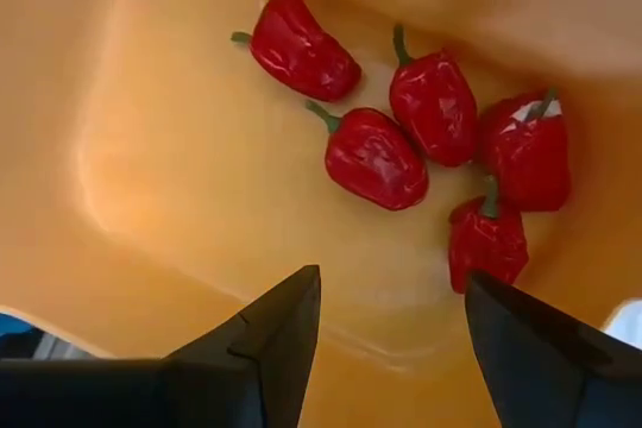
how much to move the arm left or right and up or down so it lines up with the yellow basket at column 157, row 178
Left 9.6 centimetres, up 1.3 centimetres
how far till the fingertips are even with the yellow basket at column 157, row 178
6.2 centimetres
